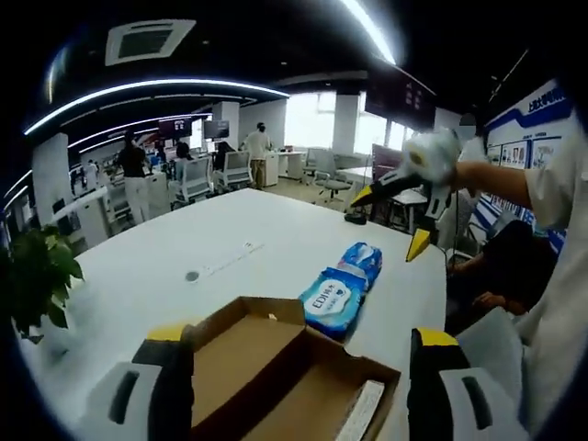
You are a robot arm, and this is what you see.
Which is closer to the camera if you compare the point at (x=298, y=147) and the point at (x=268, y=340)?
The point at (x=268, y=340)
Camera-to-point at (x=254, y=349) range?
0.23 m
Tell me the distance from the camera to the point at (x=360, y=81).
2.93 m
How far do you reckon the point at (x=262, y=374) is from the point at (x=268, y=340)?
0.06 m
